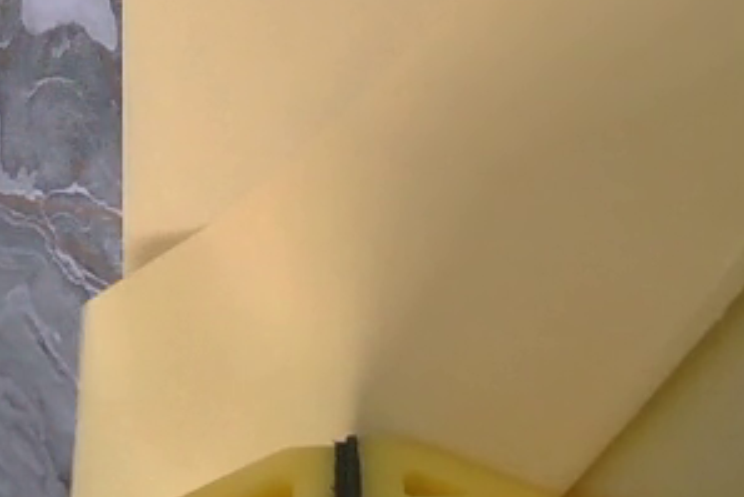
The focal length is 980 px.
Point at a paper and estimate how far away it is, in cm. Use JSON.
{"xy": [692, 21], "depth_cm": 6.5}
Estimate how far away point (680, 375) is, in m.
0.07
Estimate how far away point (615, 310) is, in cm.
7.3
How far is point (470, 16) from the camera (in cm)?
7.8
